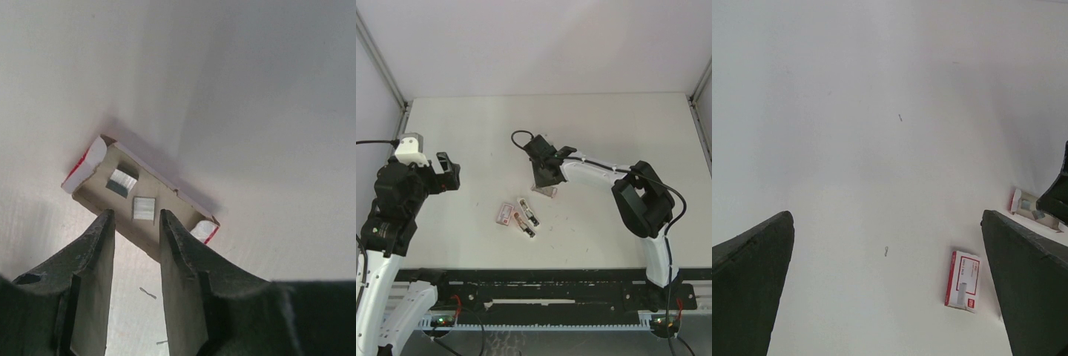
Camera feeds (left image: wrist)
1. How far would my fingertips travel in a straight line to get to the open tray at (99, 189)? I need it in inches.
1.2 inches
